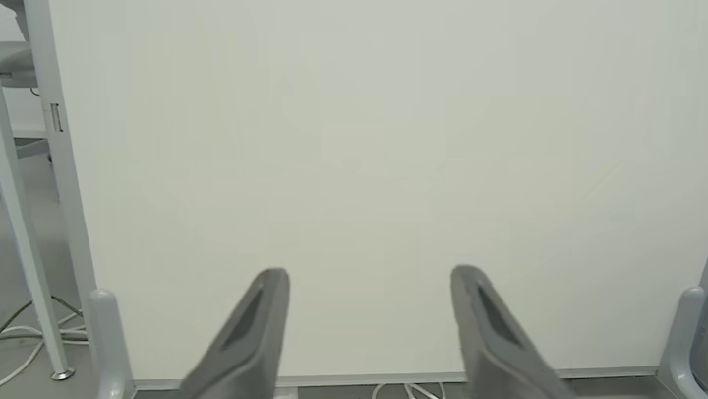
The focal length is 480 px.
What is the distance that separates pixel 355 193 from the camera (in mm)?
694

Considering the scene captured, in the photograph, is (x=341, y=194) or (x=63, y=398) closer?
(x=341, y=194)

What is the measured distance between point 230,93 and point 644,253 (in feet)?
2.20

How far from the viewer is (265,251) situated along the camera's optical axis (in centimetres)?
71.7

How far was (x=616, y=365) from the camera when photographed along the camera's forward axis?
0.81 m

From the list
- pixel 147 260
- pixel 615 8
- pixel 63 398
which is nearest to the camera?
pixel 615 8

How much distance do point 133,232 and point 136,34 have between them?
0.27 meters

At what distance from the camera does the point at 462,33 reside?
634mm

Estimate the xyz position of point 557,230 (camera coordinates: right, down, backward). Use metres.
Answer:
(0.313, 0.046, -0.720)

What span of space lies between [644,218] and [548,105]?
248 millimetres

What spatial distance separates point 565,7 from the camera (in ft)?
2.06

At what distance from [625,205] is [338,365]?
521 millimetres

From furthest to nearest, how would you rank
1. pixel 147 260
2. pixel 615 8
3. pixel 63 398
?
pixel 63 398 → pixel 147 260 → pixel 615 8

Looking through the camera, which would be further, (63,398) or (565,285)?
(63,398)

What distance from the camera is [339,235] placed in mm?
713

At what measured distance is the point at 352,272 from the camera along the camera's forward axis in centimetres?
73.2

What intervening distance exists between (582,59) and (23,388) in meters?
1.09

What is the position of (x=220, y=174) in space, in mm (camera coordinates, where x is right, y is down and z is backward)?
(-182, -33, -680)

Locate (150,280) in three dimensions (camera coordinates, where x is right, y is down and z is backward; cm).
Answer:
(-30.2, 12.1, -72.6)

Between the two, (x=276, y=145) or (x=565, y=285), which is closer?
(x=276, y=145)

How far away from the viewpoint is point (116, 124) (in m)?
0.66

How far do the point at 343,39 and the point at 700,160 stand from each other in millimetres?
555

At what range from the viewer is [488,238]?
722mm
